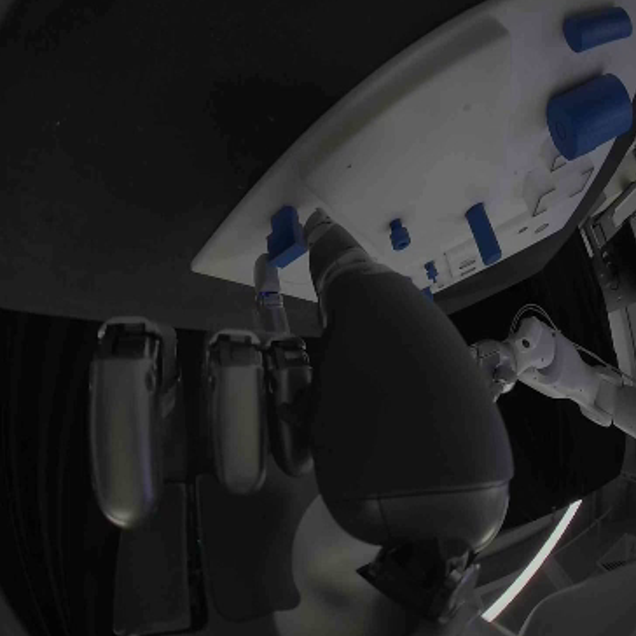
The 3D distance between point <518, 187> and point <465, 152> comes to 4.7 inches.
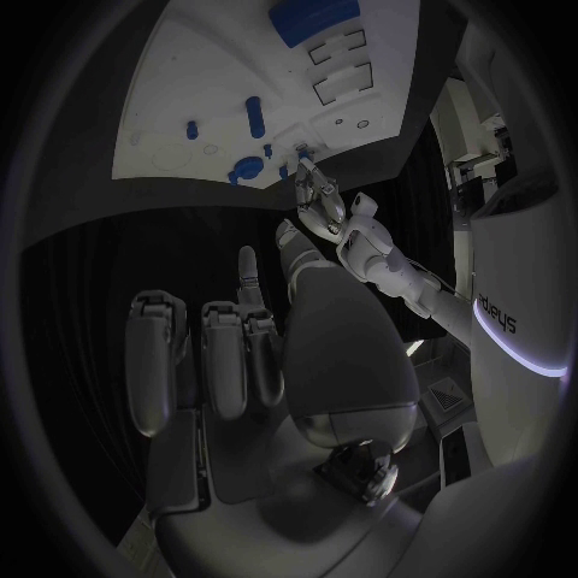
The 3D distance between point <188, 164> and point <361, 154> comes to 16.0 inches.
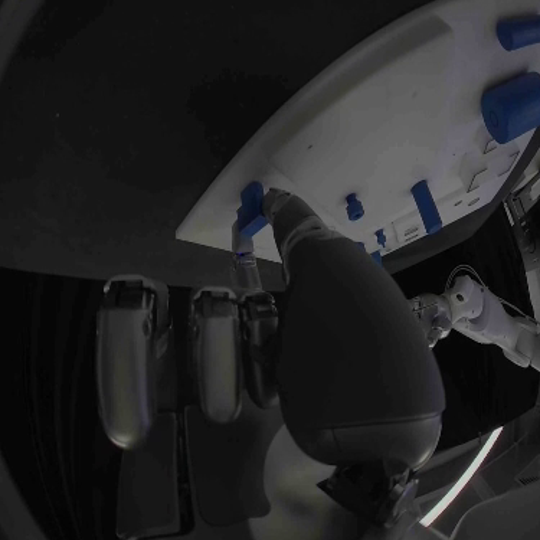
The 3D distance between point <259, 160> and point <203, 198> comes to 2.0 inches.
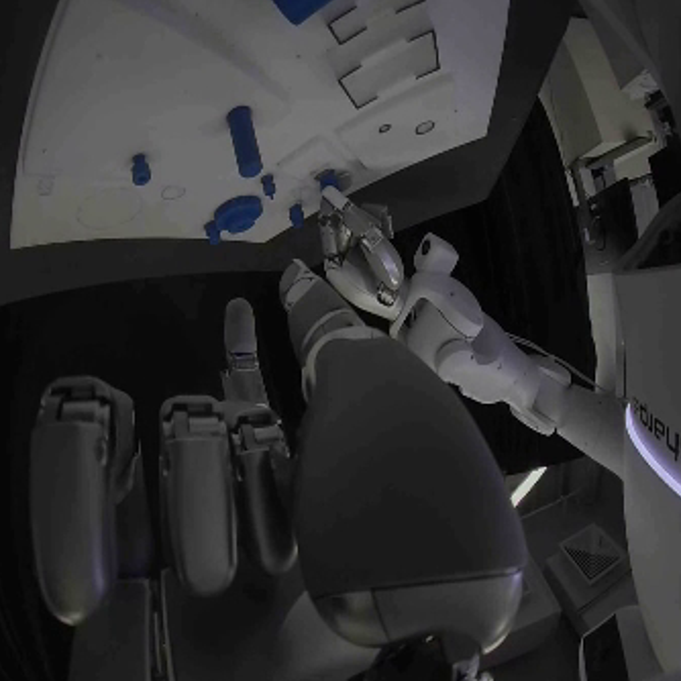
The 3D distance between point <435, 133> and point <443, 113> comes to 1.6 inches.
